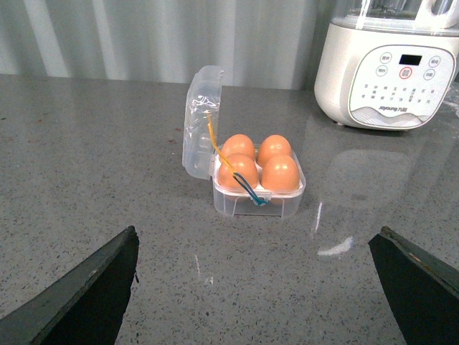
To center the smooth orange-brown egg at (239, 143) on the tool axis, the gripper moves 4mm to the right and 60mm down.
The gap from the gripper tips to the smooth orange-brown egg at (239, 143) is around 230mm.
